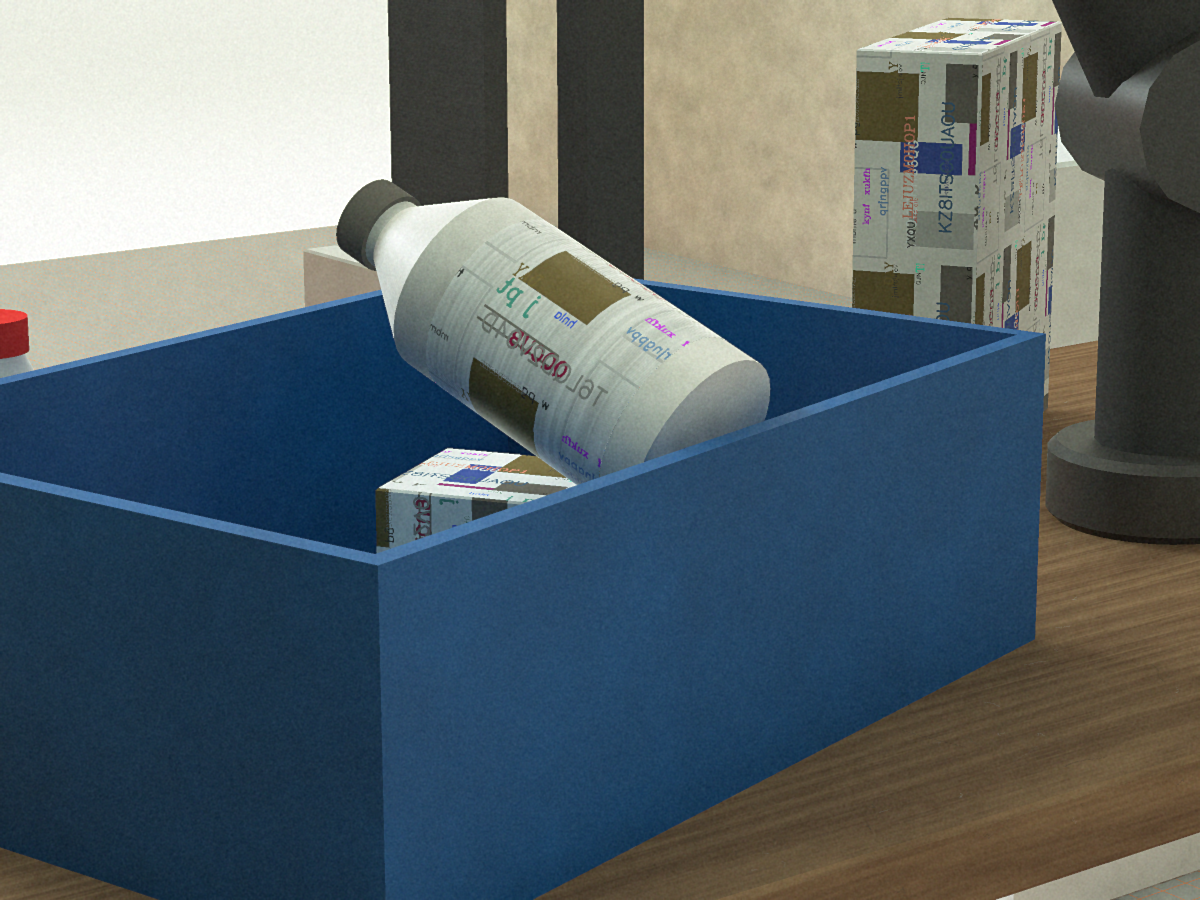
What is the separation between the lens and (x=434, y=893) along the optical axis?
2.666ft

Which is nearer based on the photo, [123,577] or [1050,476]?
[123,577]

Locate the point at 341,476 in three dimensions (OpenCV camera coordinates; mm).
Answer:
(-104, 11, 1141)

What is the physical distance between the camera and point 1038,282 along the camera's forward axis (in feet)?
4.665

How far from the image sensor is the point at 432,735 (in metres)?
0.801

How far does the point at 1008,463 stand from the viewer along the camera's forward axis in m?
1.057

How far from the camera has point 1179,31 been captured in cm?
118.3

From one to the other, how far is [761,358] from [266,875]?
388mm

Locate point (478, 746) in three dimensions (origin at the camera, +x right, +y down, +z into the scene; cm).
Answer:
(-3.5, 8.5, 81.9)

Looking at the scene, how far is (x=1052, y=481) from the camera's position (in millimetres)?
1254

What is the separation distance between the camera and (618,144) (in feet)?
9.926

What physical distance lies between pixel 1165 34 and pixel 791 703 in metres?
0.382

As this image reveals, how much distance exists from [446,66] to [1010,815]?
2.845m

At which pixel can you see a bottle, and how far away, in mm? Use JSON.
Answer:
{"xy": [547, 333], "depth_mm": 936}

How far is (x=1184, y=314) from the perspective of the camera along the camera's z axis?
1.215 meters

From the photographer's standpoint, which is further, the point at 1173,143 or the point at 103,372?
the point at 1173,143

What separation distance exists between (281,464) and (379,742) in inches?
13.43

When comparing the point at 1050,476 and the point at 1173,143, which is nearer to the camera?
the point at 1173,143
